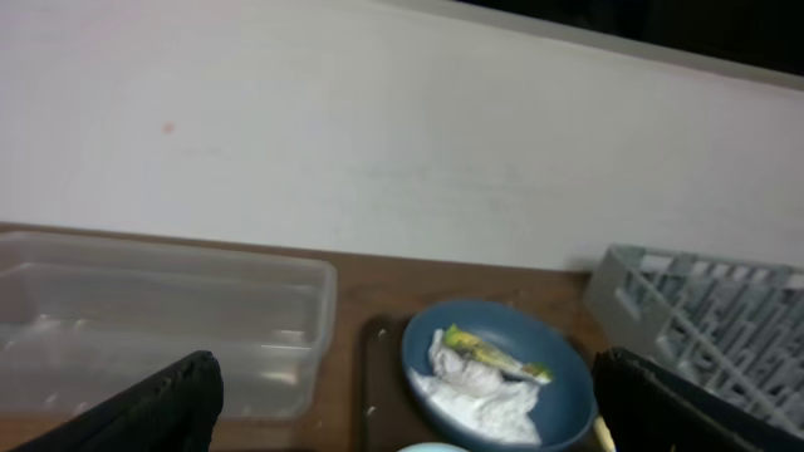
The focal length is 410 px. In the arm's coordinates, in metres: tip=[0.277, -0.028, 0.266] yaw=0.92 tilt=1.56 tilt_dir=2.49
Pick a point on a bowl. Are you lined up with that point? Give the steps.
Bowl: at (562, 413)
Spot straight below the gripper: below the image
Error right in the image ≈ 0.217 m
Error up in the image ≈ 0.214 m
Image right, in the arm's axes = (cos(yaw), sin(yaw)) = (cos(0.92), sin(0.92)) = (0.606, 0.796)
Image up, in the arm's axes = (-sin(yaw), cos(yaw)) = (-0.796, 0.606)
Move = error right × image right + error up × image up = 0.217 × (0.606, 0.796) + 0.214 × (-0.796, 0.606) = (-0.039, 0.302) m
New position = tip + move = (0.277, -0.028) + (-0.039, 0.302) = (0.238, 0.274) m
Length of the move = √((-0.039)² + 0.302²) = 0.305 m
Lined up (within 0.02 m)? 0.305 ≥ 0.02, so no
